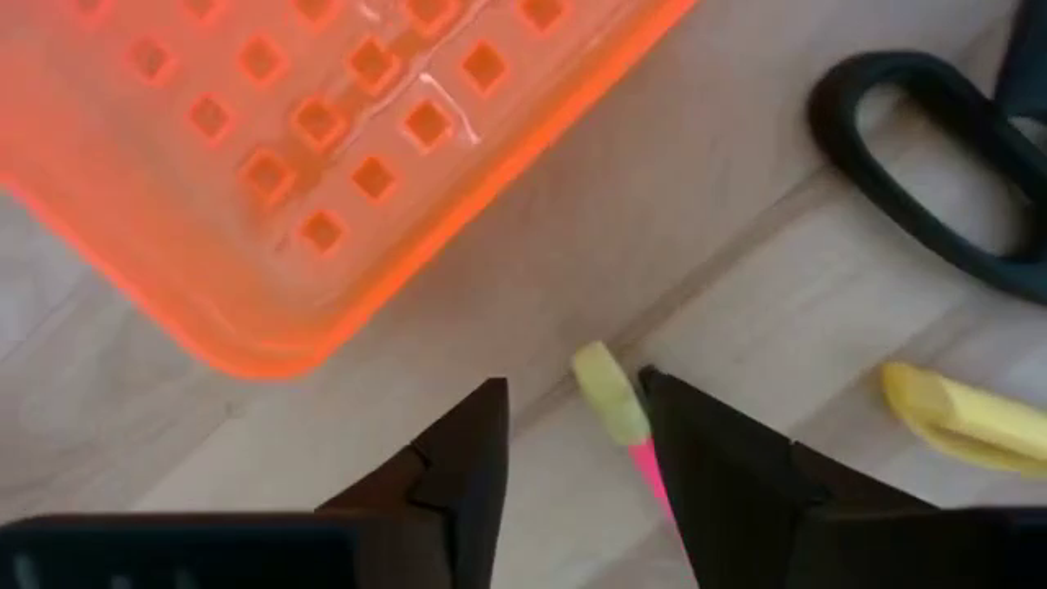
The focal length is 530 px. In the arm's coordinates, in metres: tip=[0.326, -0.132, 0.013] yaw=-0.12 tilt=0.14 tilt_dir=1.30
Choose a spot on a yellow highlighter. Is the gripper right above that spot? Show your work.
Yellow highlighter: at (979, 426)
Going straight down, the gripper lands at: (564, 348)
Gap right in the picture ≈ 0.100 m
Gap up in the picture ≈ -0.015 m
Picture right, in the arm's axes = (cos(yaw), sin(yaw)) = (cos(-0.12), sin(-0.12)) = (0.993, -0.120)
Picture up, in the arm's axes = (-sin(yaw), cos(yaw)) = (0.120, 0.993)
Move = gap right × picture right + gap up × picture up = 0.100 × (0.993, -0.120) + (-0.015) × (0.120, 0.993) = (0.098, -0.027) m
Target = tip + move = (0.326, -0.132) + (0.098, -0.027) = (0.424, -0.159) m
Distance to move = √(0.098² + (-0.027)²) = 0.102 m
Lined up (within 0.02 m)? 0.102 ≥ 0.02, so no
